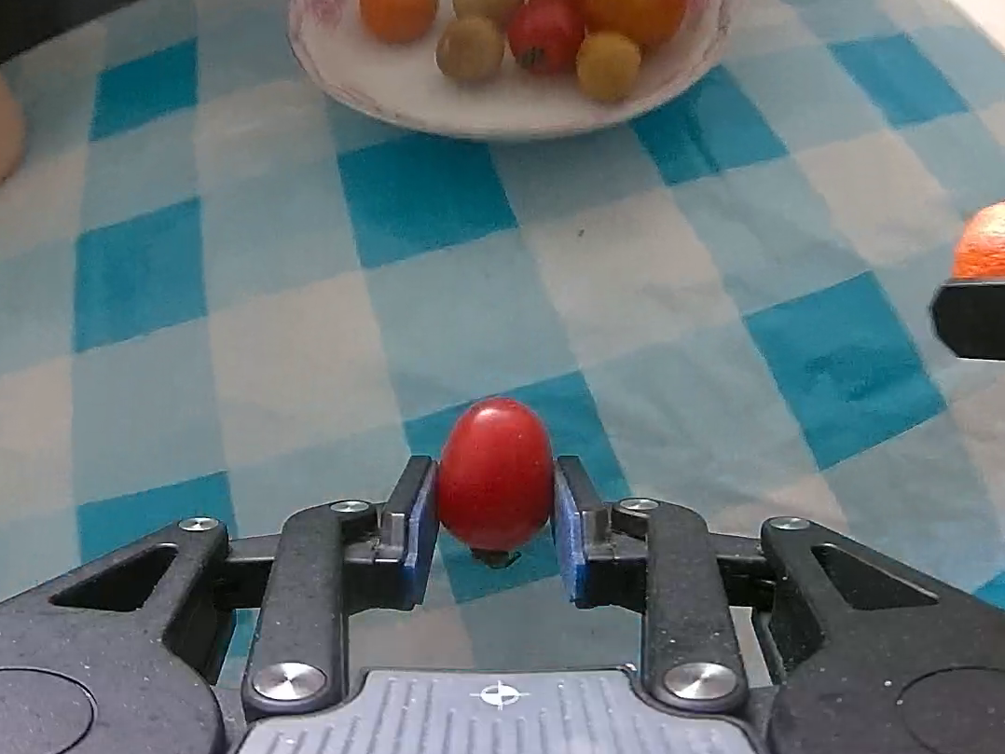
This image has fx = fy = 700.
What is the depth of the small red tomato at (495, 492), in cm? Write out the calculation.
Actual size ≈ 3.3 cm
Opposite edges: (495, 399), (495, 552)
Size in pixels = 552 - 399 = 153 px
Depth = focal length · actual size / size in pixels = 700 · 3.3 / 153 = 15.1 cm
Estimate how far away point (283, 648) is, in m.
0.066
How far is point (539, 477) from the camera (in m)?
0.142
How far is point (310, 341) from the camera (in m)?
0.216
